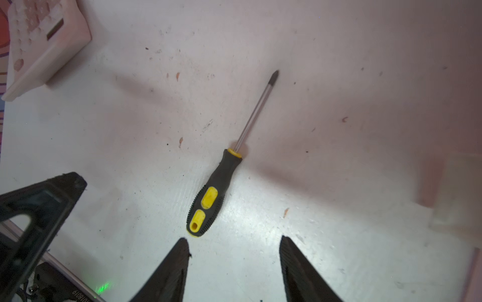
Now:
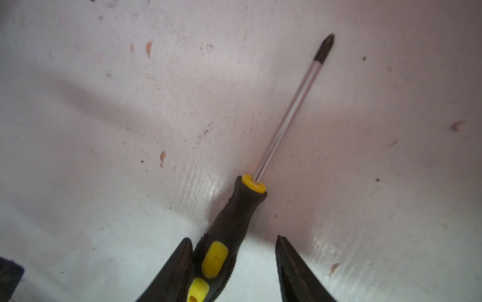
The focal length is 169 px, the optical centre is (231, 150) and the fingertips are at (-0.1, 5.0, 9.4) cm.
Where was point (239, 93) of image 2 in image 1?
[228, 101]
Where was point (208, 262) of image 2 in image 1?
[205, 199]
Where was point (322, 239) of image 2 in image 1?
[278, 191]
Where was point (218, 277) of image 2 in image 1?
[211, 209]
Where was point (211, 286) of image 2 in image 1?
[206, 215]
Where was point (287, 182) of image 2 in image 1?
[255, 153]
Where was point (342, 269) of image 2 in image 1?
[291, 212]
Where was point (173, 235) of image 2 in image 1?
[184, 195]
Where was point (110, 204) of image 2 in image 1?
[143, 174]
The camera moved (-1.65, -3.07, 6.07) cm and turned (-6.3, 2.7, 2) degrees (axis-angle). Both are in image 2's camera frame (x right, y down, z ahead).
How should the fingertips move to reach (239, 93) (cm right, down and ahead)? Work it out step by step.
In image 1: (228, 101)
Lens distortion: small
Without the rotation = (228, 101) rotated by (6.3, -2.7, -2) degrees = (218, 80)
Parallax in x = 218 - 239 = -21 px
Pixels from centre = 218 - 231 = -13 px
Depth = (focal length × move right - pixels from centre × move ahead) / parallax = (169 × (-1.65) - (-13) × 6.07) / (-21) = (-278.85 - (-78.91)) / (-21) = -199.94 / (-21) = 9.5 cm
Right of the camera ≈ 0.4 cm
Down from the camera ≈ -3.0 cm
From the fingertips = (right, down, depth) - fingertips = (0.4, -3.0, 9.5) - (-0.1, 5.0, 9.4) = (0.5, -8.0, 0.1) cm
Would closing now pinch that exact spot? no
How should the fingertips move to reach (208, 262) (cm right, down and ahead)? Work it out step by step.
In image 1: (205, 199)
Lens distortion: small
Without the rotation = (205, 199) rotated by (6.3, -2.7, -2) degrees = (199, 181)
Parallax in y = 181 - 262 = -81 px
Pixels from centre = 181 - 150 = 31 px
Depth = (focal length × move down - pixels from centre × move ahead) / parallax = (169 × (-3.07) - 31 × 6.07) / (-81) = (-518.83 - 188.17) / (-81) = -707 / (-81) = 8.7 cm
Right of the camera ≈ -1.2 cm
Down from the camera ≈ 5.4 cm
From the fingertips = (right, down, depth) - fingertips = (-1.2, 5.4, 8.7) - (-0.1, 5.0, 9.4) = (-1.1, 0.4, -0.7) cm
Would closing now pinch that exact spot? yes
